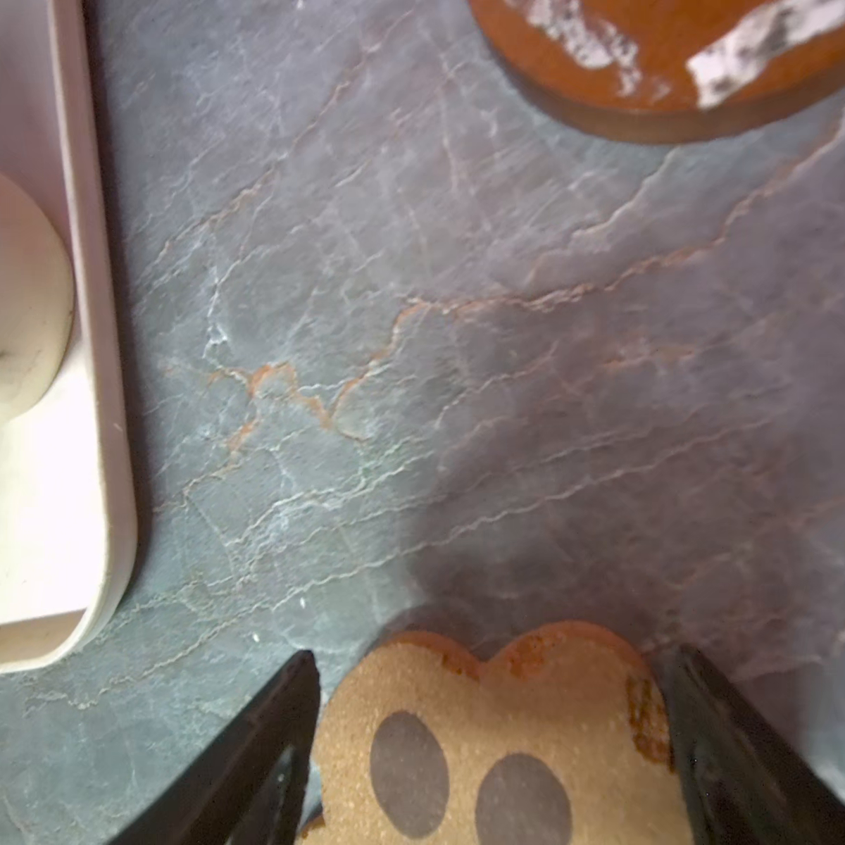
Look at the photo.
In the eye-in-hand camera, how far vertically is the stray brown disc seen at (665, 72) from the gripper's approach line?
Roughly 10.1 cm up.
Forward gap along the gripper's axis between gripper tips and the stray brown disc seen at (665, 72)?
About 5.0 cm along the axis.
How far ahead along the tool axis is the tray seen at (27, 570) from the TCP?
Looks like 5.7 cm.
